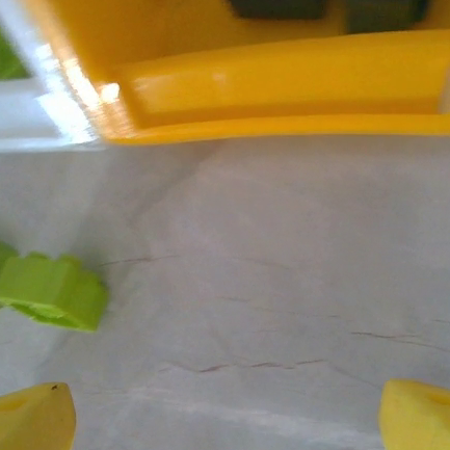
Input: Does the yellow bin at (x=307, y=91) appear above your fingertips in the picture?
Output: Yes.
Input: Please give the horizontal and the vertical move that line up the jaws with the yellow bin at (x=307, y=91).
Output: 2.2 cm right and 6.2 cm up.
